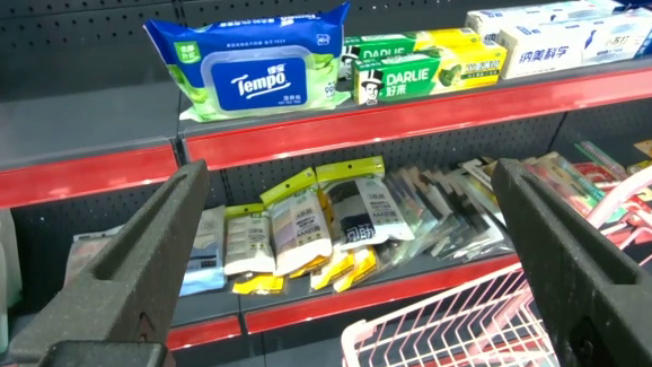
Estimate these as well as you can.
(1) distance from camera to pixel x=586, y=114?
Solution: 950 millimeters
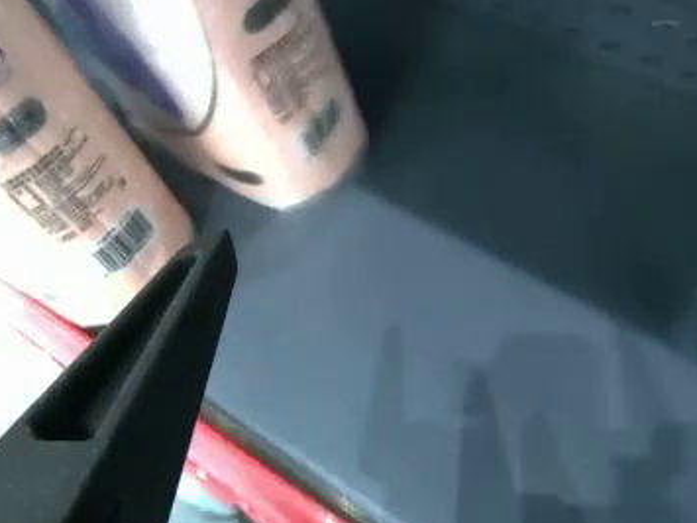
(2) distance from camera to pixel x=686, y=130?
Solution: 339 millimeters
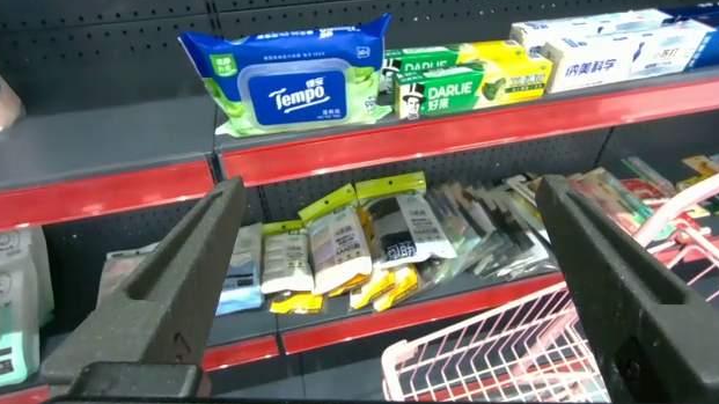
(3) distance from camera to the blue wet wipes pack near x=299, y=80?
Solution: 383 millimeters
